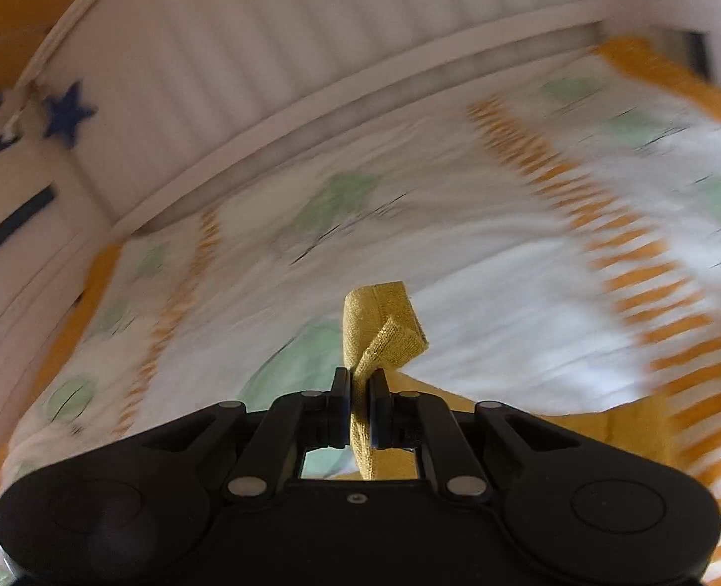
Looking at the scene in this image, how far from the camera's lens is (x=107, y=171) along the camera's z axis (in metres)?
1.04

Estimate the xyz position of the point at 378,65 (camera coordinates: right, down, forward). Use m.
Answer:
(0.045, -0.563, 0.800)

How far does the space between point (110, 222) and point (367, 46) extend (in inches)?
41.74

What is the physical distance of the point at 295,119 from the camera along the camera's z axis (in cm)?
90.6

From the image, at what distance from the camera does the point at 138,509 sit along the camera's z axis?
1.77 inches

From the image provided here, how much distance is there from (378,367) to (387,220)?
0.51m

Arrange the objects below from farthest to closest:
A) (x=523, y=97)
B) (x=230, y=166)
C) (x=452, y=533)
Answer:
(x=230, y=166), (x=523, y=97), (x=452, y=533)

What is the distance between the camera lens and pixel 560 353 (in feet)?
0.97

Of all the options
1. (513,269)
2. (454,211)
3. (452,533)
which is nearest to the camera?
(452,533)

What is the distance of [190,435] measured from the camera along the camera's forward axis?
0.244ft

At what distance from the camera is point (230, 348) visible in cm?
57.6

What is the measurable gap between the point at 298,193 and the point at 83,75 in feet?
2.95

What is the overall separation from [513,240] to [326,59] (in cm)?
73.3

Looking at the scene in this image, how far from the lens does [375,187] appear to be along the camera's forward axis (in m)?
0.74

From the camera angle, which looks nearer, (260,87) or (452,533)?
(452,533)

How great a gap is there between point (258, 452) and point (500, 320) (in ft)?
1.08

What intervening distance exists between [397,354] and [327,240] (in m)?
0.56

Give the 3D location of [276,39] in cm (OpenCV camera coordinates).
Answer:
(-21.9, -66.6, 80.0)

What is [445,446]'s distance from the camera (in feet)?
0.23

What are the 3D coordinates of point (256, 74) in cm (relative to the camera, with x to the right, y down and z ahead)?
(-28.4, -59.5, 86.2)

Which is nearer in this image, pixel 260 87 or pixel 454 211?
pixel 454 211

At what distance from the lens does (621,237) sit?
34.5 centimetres

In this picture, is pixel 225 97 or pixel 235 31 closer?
pixel 235 31
